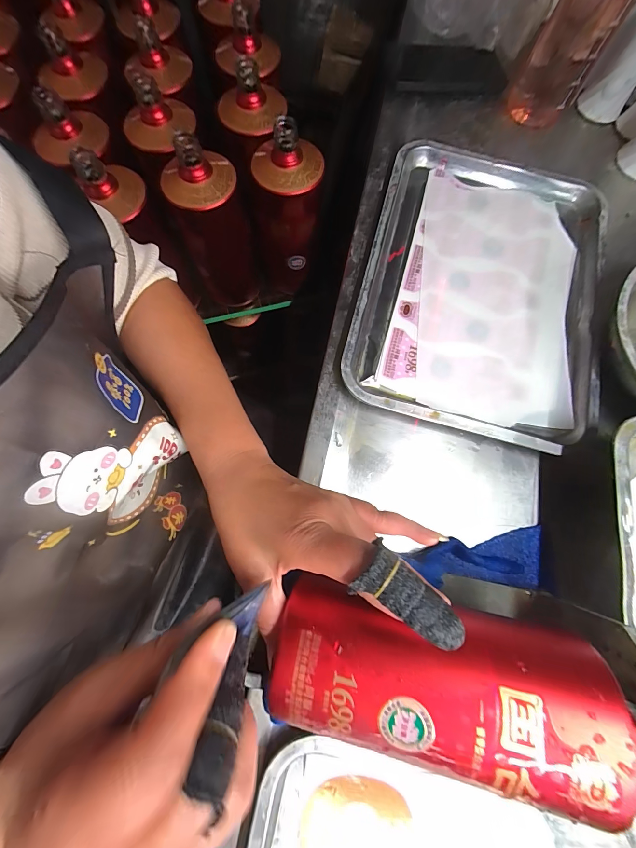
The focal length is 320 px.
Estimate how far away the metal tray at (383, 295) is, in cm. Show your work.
Endpoints: (529, 170), (458, 430)
True size ≈ 29.8 cm
Size in the image = √((529 - 458)² + (430 - 170)²) = 270 px
Depth = focal length × true size / size in the image = 320 × 29.8 / 270 = 35.3 cm
